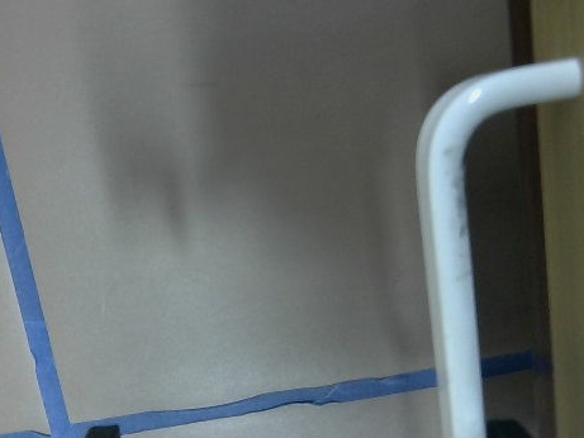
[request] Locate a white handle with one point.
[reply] (450,298)
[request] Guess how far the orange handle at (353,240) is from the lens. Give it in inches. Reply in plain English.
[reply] The camera can't see the orange handle from here.
